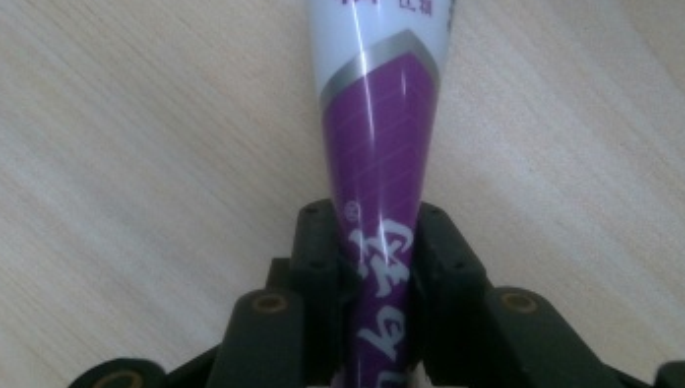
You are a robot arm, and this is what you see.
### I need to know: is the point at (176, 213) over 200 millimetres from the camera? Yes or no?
no

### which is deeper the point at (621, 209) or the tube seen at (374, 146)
Measured from the camera, the farther of the point at (621, 209) and the tube seen at (374, 146) is the point at (621, 209).

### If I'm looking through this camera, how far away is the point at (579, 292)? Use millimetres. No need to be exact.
The range from the camera to the point at (579, 292) is 114 millimetres.

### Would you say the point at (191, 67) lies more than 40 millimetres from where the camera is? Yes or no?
yes

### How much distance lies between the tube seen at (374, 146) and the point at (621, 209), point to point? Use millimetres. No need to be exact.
The actual distance between the tube seen at (374, 146) and the point at (621, 209) is close to 77 millimetres.

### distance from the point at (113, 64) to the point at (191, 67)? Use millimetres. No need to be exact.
The segment joining the point at (113, 64) and the point at (191, 67) has a length of 21 millimetres.

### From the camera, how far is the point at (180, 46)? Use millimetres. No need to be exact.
Relative to the camera, the point at (180, 46) sits at a depth of 108 millimetres.

